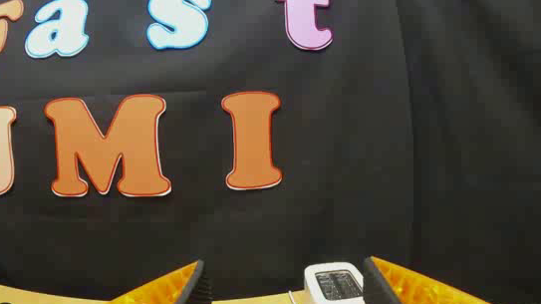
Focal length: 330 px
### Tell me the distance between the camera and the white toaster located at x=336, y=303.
49.3 cm.

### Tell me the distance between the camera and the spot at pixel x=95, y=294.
74.8 cm.

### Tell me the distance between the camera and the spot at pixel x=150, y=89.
79.3 cm.

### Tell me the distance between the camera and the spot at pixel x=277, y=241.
88.6 cm.

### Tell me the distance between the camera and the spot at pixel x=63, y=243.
73.2 cm.

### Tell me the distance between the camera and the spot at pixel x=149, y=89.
79.3 cm.

